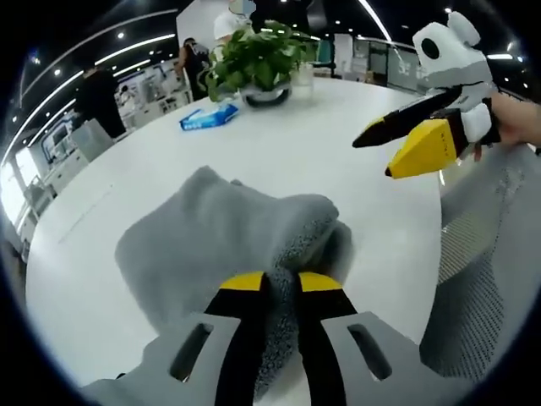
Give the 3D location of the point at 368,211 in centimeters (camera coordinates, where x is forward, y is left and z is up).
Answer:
(19.0, -10.6, -1.7)

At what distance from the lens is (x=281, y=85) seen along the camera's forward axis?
473 millimetres

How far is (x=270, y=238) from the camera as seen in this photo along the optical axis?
0.415 feet

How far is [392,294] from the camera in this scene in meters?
0.12

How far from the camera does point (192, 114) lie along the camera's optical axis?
0.50 m

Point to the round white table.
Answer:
(338, 144)

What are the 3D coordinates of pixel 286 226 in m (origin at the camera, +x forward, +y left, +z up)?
(0.124, -0.006, -0.020)

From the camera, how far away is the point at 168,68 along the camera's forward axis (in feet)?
10.11

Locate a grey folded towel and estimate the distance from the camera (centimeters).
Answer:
(211, 233), 14.1 centimeters

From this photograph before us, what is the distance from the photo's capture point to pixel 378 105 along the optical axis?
56.0cm

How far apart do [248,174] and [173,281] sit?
18.3 cm

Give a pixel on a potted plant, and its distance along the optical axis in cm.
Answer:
[254, 63], 40.2 cm

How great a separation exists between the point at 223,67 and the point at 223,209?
50.4 cm

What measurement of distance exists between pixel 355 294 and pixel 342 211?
0.317 feet

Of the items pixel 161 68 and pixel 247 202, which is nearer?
pixel 247 202

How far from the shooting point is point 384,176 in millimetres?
234

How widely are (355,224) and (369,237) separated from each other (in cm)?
2.2

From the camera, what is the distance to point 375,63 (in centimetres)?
397.9

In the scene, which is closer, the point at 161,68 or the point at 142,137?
the point at 142,137

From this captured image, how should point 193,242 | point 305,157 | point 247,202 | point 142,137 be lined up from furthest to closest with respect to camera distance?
point 142,137 → point 305,157 → point 247,202 → point 193,242

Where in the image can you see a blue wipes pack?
(207,119)
